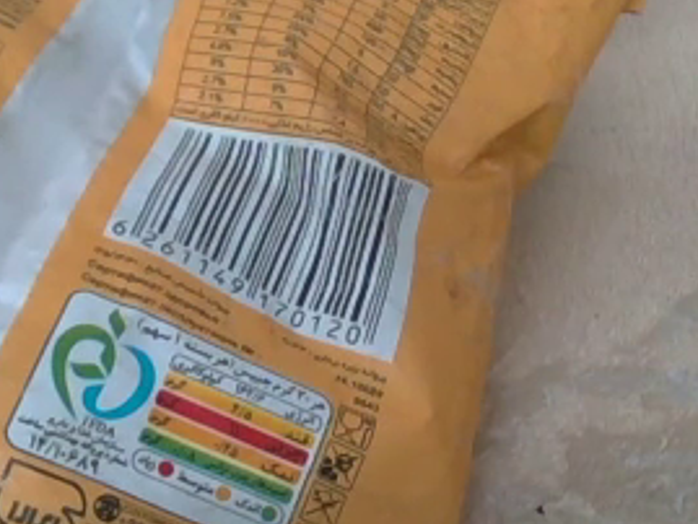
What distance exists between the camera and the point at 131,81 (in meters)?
0.157

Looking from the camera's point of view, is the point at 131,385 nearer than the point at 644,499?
Yes

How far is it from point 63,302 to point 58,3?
0.183 feet

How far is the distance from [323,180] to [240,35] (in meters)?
0.029

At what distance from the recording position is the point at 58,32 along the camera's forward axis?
0.160 meters

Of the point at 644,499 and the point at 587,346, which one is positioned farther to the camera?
the point at 587,346

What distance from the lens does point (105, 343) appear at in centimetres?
13.2

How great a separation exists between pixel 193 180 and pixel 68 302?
27 mm

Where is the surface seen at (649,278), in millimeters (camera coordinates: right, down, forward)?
(56, 3, 191)

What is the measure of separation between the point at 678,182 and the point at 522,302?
0.042 metres

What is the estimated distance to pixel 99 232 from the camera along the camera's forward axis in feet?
0.460

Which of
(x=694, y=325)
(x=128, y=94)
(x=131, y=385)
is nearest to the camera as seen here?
(x=131, y=385)

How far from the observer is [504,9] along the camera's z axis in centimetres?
17.5

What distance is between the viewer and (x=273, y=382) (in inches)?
5.38

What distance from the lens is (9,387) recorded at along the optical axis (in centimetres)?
12.6

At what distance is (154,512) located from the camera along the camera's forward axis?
126 mm

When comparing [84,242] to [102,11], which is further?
[102,11]

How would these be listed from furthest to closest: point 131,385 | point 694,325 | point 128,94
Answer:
point 694,325, point 128,94, point 131,385

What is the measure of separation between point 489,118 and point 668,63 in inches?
3.03

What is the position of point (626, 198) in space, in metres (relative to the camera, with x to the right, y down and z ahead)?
(0.055, -0.012, 0.204)

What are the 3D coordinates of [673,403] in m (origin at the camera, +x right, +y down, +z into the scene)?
(0.055, 0.024, 0.174)

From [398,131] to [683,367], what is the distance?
0.065 meters

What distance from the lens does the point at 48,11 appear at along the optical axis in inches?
6.38
